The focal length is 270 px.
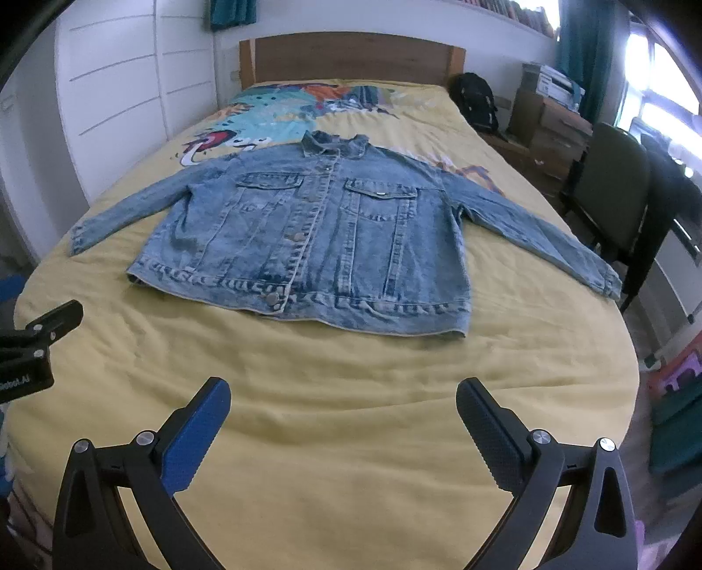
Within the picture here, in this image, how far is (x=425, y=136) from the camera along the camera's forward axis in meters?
0.800

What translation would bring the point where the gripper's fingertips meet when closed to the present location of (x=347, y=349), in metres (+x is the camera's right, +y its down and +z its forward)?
(0.001, 0.016, 0.145)

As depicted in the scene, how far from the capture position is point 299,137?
70.8cm

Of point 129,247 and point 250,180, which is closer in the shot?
point 129,247

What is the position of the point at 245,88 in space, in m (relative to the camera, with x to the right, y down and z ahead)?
(-0.733, -1.556, 1.448)

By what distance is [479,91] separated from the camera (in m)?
1.213

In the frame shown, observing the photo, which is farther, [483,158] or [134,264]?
[483,158]

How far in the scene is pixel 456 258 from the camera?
1.171ft

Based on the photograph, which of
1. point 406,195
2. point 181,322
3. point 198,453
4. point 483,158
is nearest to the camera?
point 198,453

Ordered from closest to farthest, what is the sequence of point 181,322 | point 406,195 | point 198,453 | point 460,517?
point 198,453 < point 460,517 < point 181,322 < point 406,195

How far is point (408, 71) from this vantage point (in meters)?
1.295

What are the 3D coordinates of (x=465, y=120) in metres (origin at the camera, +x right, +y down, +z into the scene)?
(0.693, -1.027, 1.193)

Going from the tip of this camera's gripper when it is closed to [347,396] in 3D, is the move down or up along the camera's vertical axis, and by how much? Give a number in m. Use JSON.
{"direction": "down", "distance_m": 0.055}

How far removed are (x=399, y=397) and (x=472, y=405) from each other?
0.160 metres

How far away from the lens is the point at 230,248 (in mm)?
362

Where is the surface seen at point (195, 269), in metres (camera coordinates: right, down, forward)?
(-0.208, -0.040, 0.334)

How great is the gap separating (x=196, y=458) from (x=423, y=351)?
0.243 metres

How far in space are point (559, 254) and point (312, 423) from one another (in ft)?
1.658

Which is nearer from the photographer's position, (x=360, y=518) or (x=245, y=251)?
(x=360, y=518)

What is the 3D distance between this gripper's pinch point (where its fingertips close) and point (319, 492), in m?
0.131

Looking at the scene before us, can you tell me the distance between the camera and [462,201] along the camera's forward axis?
1.505ft

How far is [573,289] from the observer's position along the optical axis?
336 mm

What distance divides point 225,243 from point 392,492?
37.7cm

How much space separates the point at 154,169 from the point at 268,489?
91.3 cm

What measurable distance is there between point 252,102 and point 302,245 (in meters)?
1.397

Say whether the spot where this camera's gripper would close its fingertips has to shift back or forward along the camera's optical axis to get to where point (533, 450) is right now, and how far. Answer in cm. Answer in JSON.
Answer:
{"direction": "back", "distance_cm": 7.4}

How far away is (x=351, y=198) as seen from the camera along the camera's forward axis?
1.473 ft
